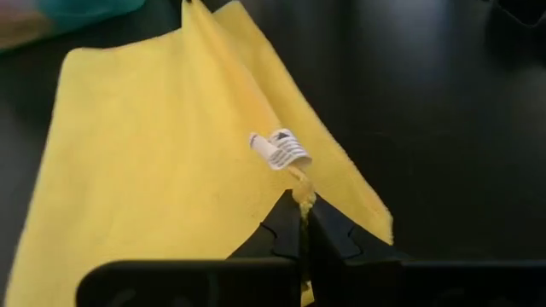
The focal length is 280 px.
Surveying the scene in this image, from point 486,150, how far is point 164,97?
0.231 m

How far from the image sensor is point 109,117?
22.9 cm

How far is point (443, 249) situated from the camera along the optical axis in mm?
131

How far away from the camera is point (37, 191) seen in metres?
0.197

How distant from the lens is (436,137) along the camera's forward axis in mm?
167

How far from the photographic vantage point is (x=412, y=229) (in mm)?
139

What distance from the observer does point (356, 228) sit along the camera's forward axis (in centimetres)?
7.3

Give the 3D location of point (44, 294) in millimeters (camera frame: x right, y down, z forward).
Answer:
(-130, 78, 154)

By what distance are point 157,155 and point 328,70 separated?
14.6 centimetres

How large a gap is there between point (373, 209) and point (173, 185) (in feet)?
0.405

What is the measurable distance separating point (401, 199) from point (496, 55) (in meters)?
0.140

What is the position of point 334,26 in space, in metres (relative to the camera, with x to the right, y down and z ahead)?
(0.055, -0.121, 0.256)

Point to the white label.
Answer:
(281, 148)

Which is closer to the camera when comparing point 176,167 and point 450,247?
point 450,247

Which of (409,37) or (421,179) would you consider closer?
(421,179)

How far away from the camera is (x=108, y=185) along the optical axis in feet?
0.628

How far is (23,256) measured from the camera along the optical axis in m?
0.169

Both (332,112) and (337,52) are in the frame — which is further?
(337,52)
